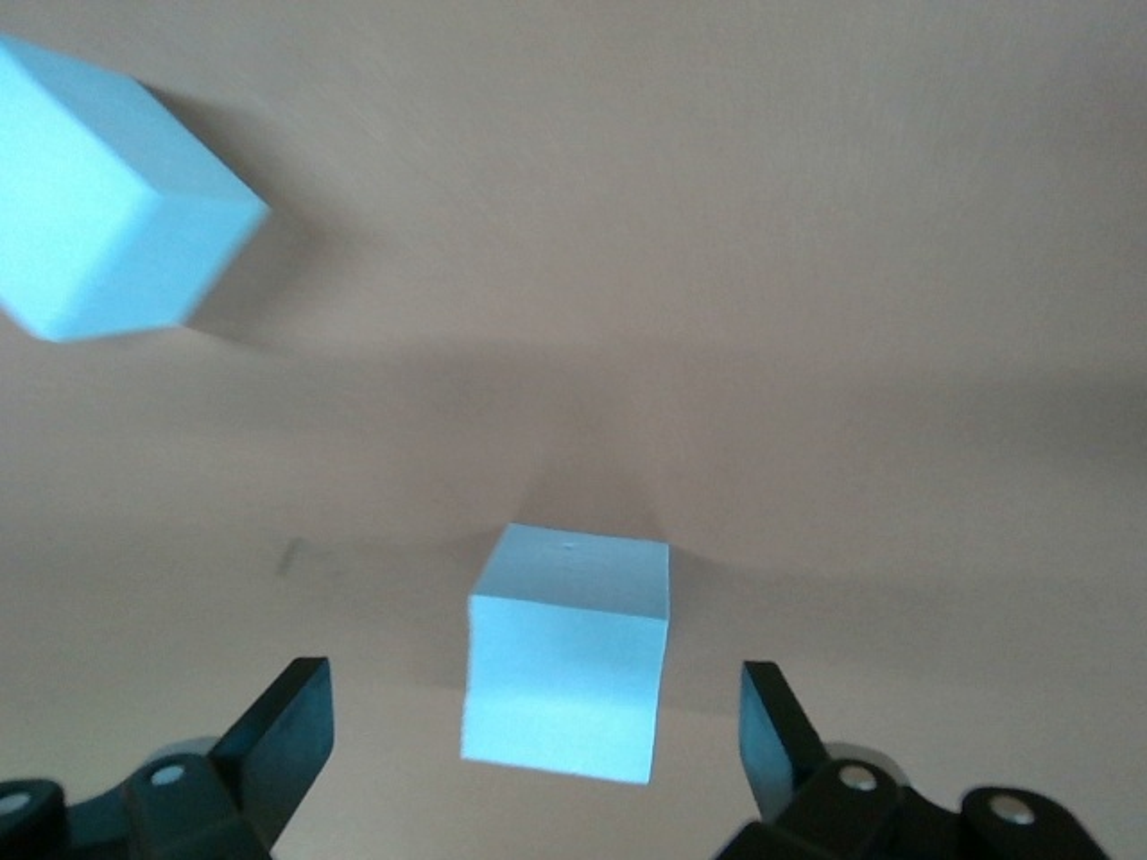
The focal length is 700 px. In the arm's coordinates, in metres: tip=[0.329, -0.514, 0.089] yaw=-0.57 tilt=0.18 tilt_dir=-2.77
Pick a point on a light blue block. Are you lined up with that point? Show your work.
Light blue block: pixel (567, 647)
Spot straight below the gripper: (556, 625)
Error right in the image ≈ 0.003 m
Error up in the image ≈ -0.006 m
Image right, in the arm's axes = (cos(yaw), sin(yaw)) = (cos(-0.57), sin(-0.57)) = (0.842, -0.540)
Image up, in the arm's axes = (-sin(yaw), cos(yaw)) = (0.540, 0.842)
Move = error right × image right + error up × image up = 0.003 × (0.842, -0.540) + (-0.006) × (0.540, 0.842) = (-0.001, -0.007) m
Goal = tip + move = (0.329, -0.514) + (-0.001, -0.007) = (0.328, -0.521) m
Length of the move = √((-0.001)² + (-0.007)²) = 0.007 m
Lined up (within 0.02 m)? 0.007 < 0.02, so yes
